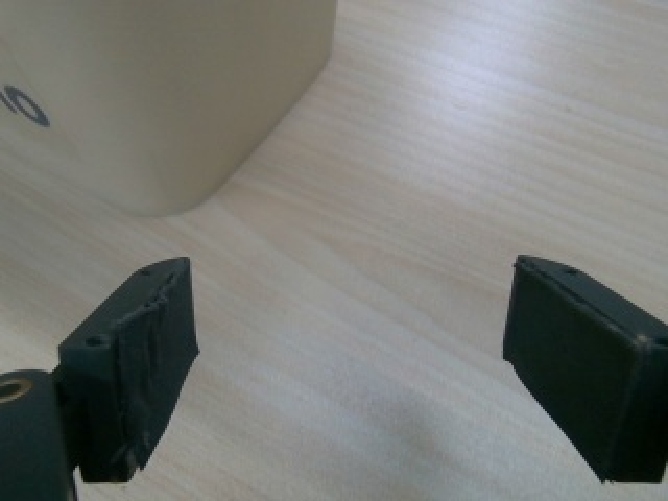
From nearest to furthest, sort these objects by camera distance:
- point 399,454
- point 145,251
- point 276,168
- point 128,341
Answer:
point 128,341, point 399,454, point 145,251, point 276,168

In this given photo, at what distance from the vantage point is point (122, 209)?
172mm

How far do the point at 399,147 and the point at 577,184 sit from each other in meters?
0.07

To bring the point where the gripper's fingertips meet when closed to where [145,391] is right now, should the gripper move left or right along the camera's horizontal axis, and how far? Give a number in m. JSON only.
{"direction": "left", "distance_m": 0.033}

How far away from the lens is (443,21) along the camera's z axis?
24.6 centimetres

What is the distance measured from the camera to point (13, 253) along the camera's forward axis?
0.16 metres

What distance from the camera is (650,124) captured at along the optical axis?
21.3 centimetres

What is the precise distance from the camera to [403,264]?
16.8 cm

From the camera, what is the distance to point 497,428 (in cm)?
14.0

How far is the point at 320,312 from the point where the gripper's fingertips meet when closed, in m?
0.05

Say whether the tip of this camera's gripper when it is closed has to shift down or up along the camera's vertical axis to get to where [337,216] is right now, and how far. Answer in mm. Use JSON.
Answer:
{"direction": "up", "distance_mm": 20}

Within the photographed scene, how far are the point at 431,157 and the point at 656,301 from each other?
0.10 meters

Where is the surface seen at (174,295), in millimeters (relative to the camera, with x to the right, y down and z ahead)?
(-30, 8, 84)

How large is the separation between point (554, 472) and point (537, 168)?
0.12 metres

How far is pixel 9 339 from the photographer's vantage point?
0.14 metres

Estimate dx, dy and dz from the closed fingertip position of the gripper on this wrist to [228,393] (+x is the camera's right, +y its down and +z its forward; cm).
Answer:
(-3.5, 3.8, 2.7)

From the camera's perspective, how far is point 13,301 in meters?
0.15

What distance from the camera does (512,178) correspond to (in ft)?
0.63

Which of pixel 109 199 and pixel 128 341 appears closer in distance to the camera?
pixel 128 341

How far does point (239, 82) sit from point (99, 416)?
0.12 metres

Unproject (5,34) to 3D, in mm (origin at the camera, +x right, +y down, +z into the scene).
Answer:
(-82, -54, 108)

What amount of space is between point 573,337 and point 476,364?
74 mm

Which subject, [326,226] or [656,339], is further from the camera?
[326,226]

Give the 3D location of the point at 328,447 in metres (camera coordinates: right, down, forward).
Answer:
(-0.002, 0.058, 0.134)

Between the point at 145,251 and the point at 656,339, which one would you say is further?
the point at 145,251

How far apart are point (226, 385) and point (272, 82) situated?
0.12m

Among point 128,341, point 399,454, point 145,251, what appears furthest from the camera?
point 145,251
